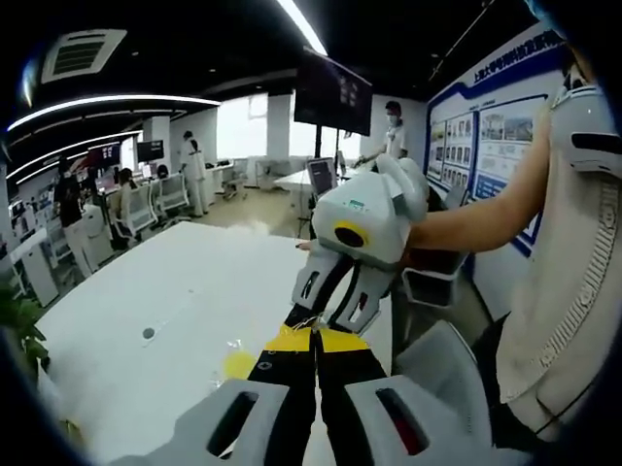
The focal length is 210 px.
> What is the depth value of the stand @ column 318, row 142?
Approx. 102.1cm
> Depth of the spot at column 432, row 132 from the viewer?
Approx. 329.6cm
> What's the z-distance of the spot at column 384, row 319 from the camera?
Approx. 50.3cm
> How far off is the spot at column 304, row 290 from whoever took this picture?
Approx. 18.1cm
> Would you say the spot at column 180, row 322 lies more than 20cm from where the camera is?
Yes
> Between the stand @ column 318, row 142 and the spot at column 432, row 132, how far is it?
Approx. 362.3cm
